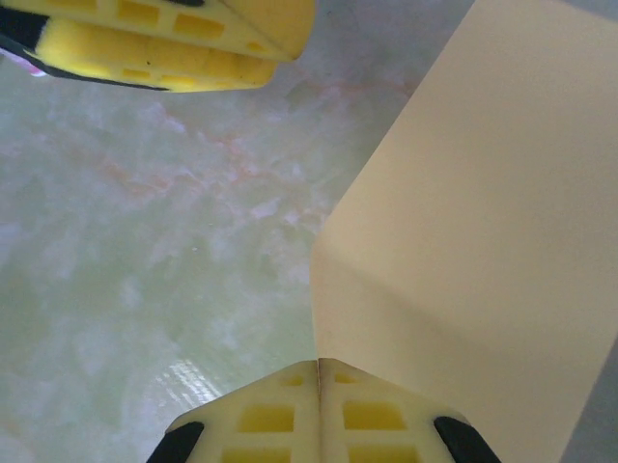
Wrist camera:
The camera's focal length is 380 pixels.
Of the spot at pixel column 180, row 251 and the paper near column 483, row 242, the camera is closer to the paper near column 483, row 242.
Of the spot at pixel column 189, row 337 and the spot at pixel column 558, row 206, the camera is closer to the spot at pixel column 558, row 206.
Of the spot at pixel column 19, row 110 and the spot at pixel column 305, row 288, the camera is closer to the spot at pixel column 305, row 288.
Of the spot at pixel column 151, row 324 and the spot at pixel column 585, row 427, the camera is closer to the spot at pixel column 585, row 427.
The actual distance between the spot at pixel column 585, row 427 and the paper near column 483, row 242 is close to 67 mm.
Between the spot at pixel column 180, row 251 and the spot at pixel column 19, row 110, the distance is 187 mm.
